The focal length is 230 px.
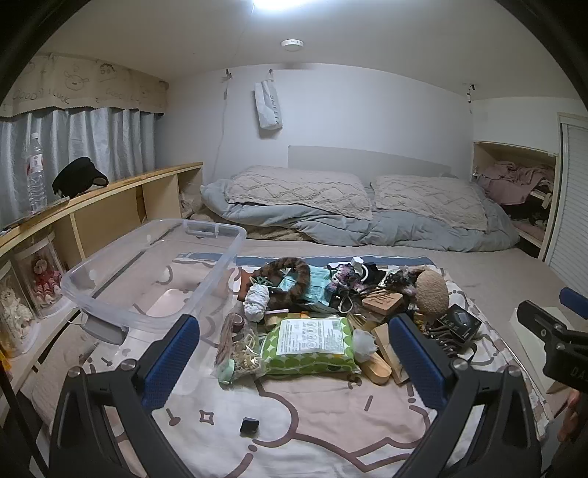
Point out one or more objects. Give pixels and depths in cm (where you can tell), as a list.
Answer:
- wooden block (382, 302): 43.9 cm
- clear plastic bin (154, 272)
- patterned cloth (312, 416): 28.8 cm
- small black cube (249, 427): 25.6 cm
- wooden shelf (110, 199)
- water bottle (35, 173)

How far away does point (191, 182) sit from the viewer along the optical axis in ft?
4.470

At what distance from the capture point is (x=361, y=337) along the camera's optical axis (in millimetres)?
373

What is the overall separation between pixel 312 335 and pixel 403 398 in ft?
0.693

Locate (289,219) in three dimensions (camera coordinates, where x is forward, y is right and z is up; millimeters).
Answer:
(968, -11, 139)

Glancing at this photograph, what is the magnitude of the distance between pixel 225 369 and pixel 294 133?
1300 millimetres

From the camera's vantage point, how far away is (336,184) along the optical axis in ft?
3.322

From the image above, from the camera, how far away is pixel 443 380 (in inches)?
2.22

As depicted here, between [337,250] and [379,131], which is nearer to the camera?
[337,250]

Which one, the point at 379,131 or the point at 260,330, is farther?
the point at 379,131

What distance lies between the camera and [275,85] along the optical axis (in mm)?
1109

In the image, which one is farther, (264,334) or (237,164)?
(237,164)

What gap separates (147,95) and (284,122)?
900 millimetres

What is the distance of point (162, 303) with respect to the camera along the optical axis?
0.524 meters

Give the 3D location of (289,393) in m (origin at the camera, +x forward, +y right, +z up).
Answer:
(0.332, -0.003, -0.244)

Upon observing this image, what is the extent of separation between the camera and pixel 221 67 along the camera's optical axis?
1.024 meters

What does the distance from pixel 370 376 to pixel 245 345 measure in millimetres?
237

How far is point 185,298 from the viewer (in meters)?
0.568
